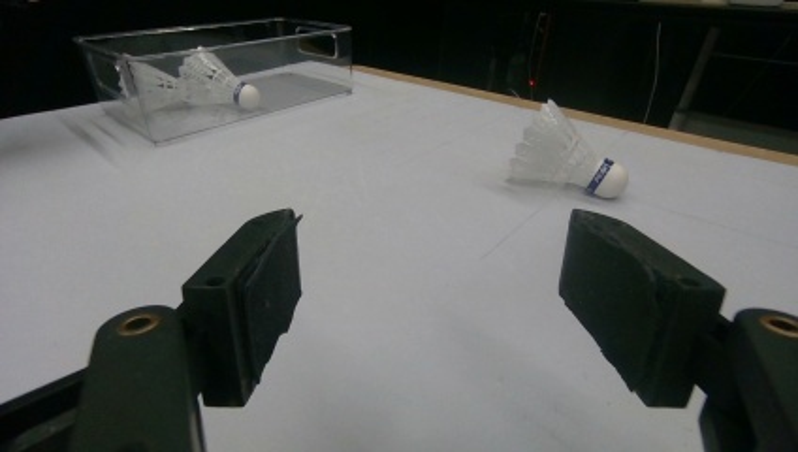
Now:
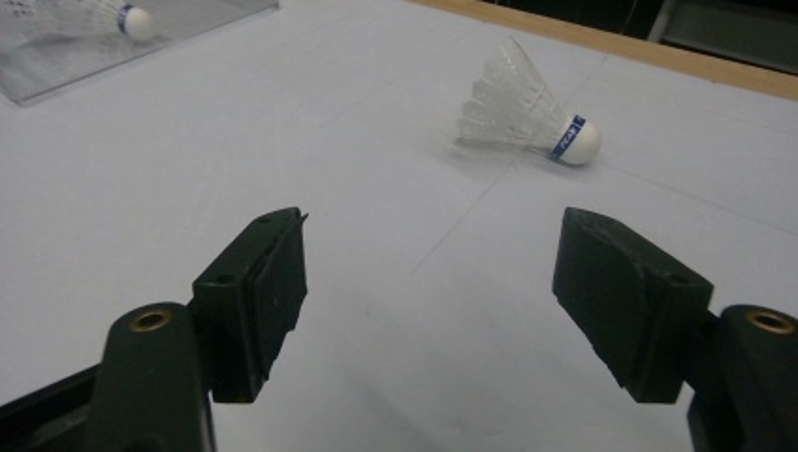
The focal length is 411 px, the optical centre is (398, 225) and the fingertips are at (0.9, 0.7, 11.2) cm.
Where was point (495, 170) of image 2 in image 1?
[541, 200]
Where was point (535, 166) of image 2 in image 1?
[574, 198]
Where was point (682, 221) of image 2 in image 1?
[701, 239]
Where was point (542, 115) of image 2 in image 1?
[579, 158]
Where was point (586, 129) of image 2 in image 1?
[615, 168]
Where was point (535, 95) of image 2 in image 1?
[573, 141]
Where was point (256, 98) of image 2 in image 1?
[340, 148]
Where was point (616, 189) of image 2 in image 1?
[643, 215]
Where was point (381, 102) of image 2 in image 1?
[441, 154]
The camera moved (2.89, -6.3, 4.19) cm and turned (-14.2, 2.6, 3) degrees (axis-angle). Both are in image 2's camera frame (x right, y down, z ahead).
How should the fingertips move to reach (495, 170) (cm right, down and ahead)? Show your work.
Match in image 1: (541, 200)
Lens distortion: small
With the camera's turn undone = (541, 200) rotated by (14.2, -2.6, -3) degrees = (523, 88)
Disparity in y = 88 - 170 = -82 px
Pixels from centre = 88 - 225 = -137 px
Depth = (focal length * move down - pixels from centre * move ahead) / disparity = (411 * (-6.3) - (-137) * 4.19) / (-82) = (-2589.3 - (-574.03)) / (-82) = -2015.27 / (-82) = 24.6 cm
Right of the camera = (x - centre x) * depth / focal length = (495 - 398) * 24.6 / 411 = 5.8 cm
Down from the camera = (y - centre y) * depth / focal length = (170 - 225) * 24.6 / 411 = -3.3 cm
Offset = (right, down, depth) - fingertips = (5.8, -3.3, 24.6) - (0.9, 0.7, 11.2) = (4.9, -4.0, 13.4) cm
Between the fingers? no
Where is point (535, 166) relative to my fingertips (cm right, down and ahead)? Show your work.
Match in image 1: (574, 198)
Lens distortion: small
With the camera's turn undone = (574, 198) rotated by (14.2, -2.6, -3) degrees = (556, 84)
Disparity in y = 84 - 166 = -82 px
Pixels from centre = 84 - 225 = -141 px
Depth = (focal length * move down - pixels from centre * move ahead) / disparity = (411 * (-6.3) - (-141) * 4.19) / (-82) = (-2589.3 - (-590.79)) / (-82) = -1998.51 / (-82) = 24.4 cm
Right of the camera = (x - centre x) * depth / focal length = (535 - 398) * 24.4 / 411 = 8.1 cm
Down from the camera = (y - centre y) * depth / focal length = (166 - 225) * 24.4 / 411 = -3.5 cm
Offset = (right, down, depth) - fingertips = (8.1, -3.5, 24.4) - (0.9, 0.7, 11.2) = (7.2, -4.2, 13.2) cm
Between the fingers? no
